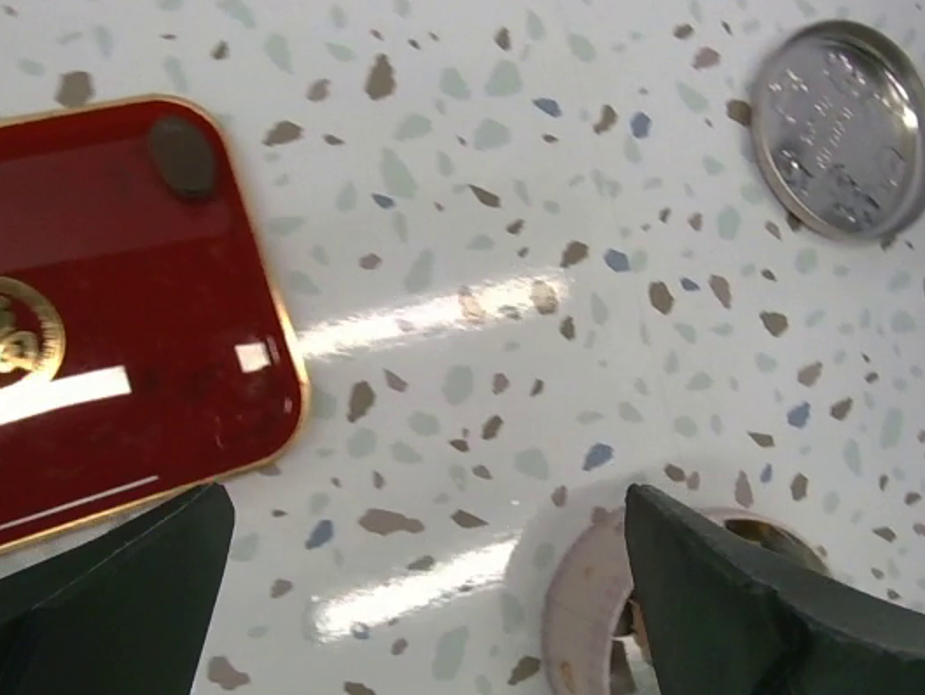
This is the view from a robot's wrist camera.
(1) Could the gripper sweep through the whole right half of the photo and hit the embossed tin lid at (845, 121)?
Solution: yes
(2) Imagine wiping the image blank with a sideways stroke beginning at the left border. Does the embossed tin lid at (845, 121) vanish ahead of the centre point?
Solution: no
